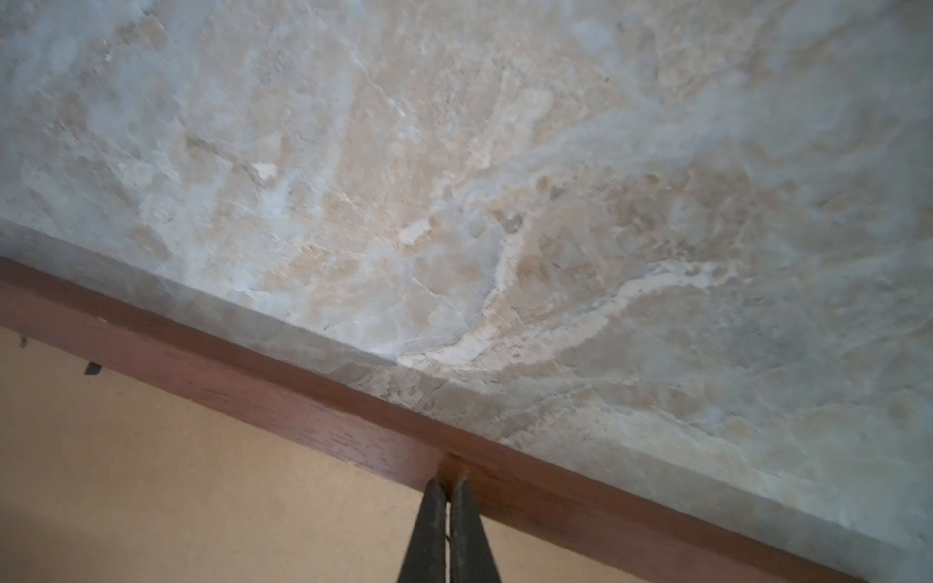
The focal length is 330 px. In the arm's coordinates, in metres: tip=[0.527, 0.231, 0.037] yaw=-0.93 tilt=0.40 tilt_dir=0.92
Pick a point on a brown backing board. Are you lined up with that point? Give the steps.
Brown backing board: at (620, 529)
Where the gripper would land: (453, 469)
Offset right in the picture ≈ 0.050 m
Offset up in the picture ≈ -0.007 m
Picture right, in the arm's axes = (cos(yaw), sin(yaw)) = (cos(-0.93), sin(-0.93)) = (0.598, -0.802)
Picture up, in the arm's axes = (-sin(yaw), cos(yaw)) = (0.802, 0.598)
Move = offset right × picture right + offset up × picture up = 0.050 × (0.598, -0.802) + (-0.007) × (0.802, 0.598) = (0.024, -0.044) m
Target = tip + move = (0.527, 0.231) + (0.024, -0.044) = (0.551, 0.187) m
Distance to move = √(0.024² + (-0.044)²) = 0.050 m
Lined up (within 0.02 m)? 0.050 ≥ 0.02, so no
